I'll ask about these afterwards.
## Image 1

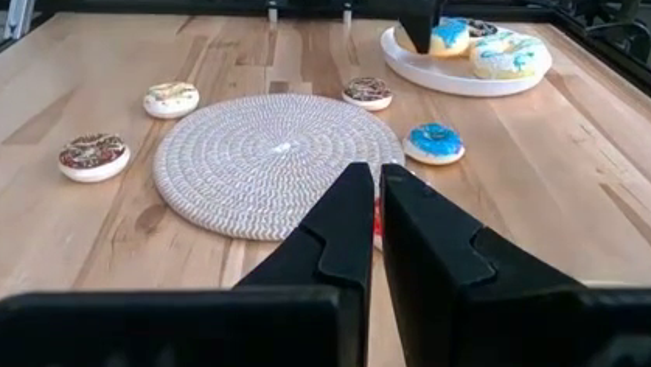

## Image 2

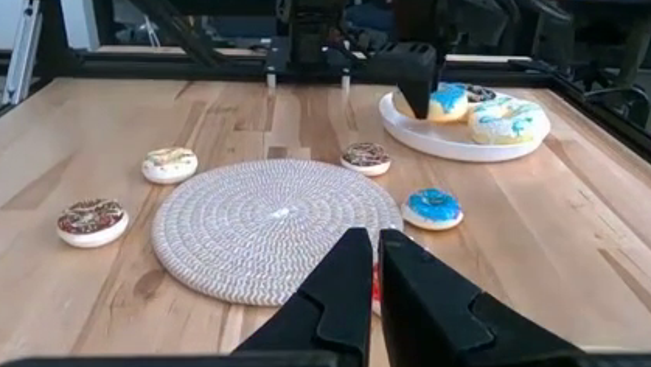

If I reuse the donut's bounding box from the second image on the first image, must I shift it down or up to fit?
up
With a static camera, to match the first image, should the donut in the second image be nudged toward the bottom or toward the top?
toward the top
